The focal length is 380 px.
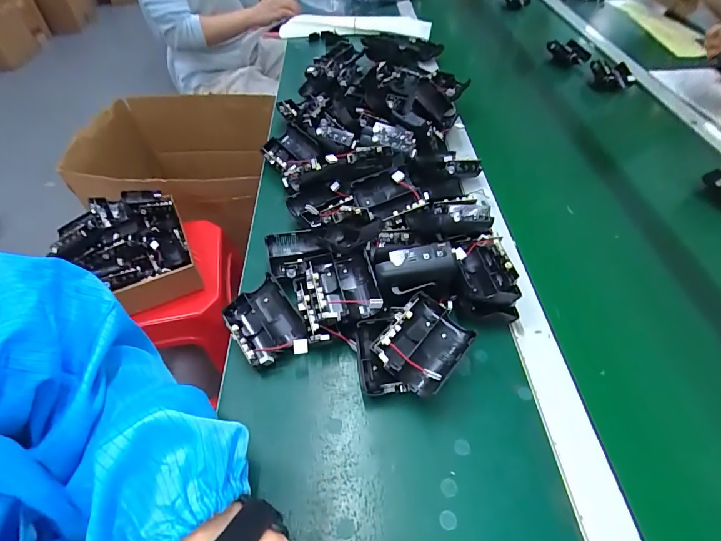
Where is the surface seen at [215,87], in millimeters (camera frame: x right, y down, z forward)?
(-476, -601, 1248)

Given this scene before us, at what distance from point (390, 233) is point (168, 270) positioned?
49.2cm

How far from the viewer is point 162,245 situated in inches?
29.18

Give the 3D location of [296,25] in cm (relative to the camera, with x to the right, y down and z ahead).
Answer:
(-17.6, -67.5, 104.8)

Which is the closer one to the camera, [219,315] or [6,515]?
[6,515]

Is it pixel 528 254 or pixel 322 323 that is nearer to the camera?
pixel 322 323

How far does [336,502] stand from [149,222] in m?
0.73

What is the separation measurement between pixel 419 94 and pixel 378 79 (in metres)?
0.19

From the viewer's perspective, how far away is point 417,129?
537 mm

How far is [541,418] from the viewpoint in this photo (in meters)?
0.35

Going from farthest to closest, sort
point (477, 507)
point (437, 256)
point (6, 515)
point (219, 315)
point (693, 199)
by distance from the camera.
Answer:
point (219, 315) > point (693, 199) > point (437, 256) > point (477, 507) > point (6, 515)

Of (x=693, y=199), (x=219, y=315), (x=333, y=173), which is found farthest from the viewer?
(x=219, y=315)

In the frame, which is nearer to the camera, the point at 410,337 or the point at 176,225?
the point at 410,337

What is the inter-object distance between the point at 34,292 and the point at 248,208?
73.3 cm

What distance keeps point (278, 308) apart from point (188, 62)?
1.09 meters

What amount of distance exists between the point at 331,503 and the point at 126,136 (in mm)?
1419

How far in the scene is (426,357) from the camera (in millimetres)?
349

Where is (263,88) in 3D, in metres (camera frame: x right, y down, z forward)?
(-0.326, -0.615, 1.287)

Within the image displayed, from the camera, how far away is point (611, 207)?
2.532 ft

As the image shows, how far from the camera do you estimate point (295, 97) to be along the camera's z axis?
2.345 feet

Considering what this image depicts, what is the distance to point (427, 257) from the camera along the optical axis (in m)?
0.37

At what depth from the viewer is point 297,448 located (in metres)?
0.34

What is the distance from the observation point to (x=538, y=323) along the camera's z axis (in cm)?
41.3
